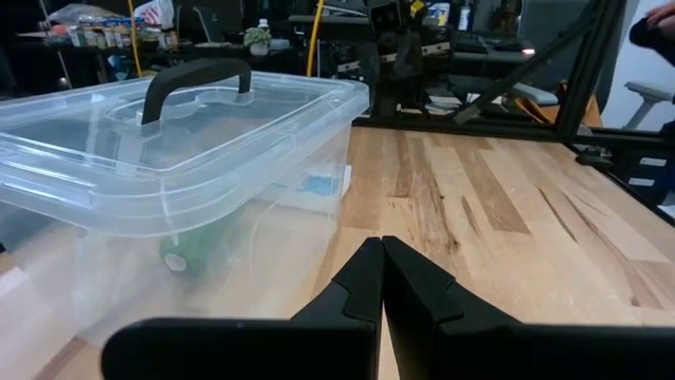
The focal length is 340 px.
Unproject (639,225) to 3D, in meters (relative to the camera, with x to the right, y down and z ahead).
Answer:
(0.358, 0.039, 0.405)

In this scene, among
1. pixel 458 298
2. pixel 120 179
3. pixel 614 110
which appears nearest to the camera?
pixel 458 298

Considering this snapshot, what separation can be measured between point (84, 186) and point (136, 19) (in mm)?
2827

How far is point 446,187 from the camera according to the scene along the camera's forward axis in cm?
47.1

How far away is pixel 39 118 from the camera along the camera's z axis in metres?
0.225

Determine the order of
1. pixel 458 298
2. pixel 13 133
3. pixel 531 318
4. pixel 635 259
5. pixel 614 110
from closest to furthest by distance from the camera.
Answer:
1. pixel 458 298
2. pixel 13 133
3. pixel 531 318
4. pixel 635 259
5. pixel 614 110

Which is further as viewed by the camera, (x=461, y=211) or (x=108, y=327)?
(x=461, y=211)

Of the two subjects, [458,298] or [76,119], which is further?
[76,119]

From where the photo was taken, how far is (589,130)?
64.3 centimetres

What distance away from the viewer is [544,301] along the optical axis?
0.297m

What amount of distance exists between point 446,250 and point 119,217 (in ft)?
0.988

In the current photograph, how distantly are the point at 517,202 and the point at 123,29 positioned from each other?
2676 mm

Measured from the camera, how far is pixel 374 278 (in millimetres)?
74

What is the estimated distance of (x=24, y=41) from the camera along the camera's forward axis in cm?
271.7

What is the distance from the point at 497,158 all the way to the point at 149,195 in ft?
1.823

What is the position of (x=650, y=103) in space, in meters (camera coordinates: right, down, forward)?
(1.102, -0.318, 1.204)

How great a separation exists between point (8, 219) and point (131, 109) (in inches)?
4.15

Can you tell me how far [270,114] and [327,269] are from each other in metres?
0.152

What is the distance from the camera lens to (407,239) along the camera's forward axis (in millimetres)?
367

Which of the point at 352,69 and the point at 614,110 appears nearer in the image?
the point at 352,69

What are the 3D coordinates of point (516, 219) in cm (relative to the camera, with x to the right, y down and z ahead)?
(21.0, 3.1, 40.8)

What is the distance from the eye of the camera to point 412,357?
0.071 meters

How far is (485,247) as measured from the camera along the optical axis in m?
0.359
